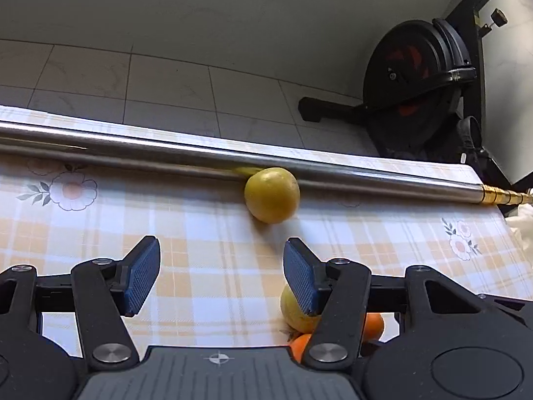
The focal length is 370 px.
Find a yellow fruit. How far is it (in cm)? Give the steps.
Position in the image: (271, 193)
Edges: (248, 207), (297, 183)
Apparent size = sqrt((297 - 248)**2 + (207 - 183)**2) = 55 px
Real size ~ 4.5 cm
Depth = focal length * real size / apparent size = 370 * 4.5 / 55 = 30.3 cm
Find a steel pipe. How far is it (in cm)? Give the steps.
Position in the image: (129, 152)
Edges: (181, 173), (185, 144)
Apparent size = sqrt((185 - 181)**2 + (173 - 144)**2) = 29 px
Real size ~ 2.5 cm
Depth = focal length * real size / apparent size = 370 * 2.5 / 29 = 31.9 cm
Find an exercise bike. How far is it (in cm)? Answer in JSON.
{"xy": [421, 108], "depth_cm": 105.2}
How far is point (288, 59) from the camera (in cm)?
139.7
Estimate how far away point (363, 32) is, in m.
1.327
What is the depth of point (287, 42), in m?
1.342
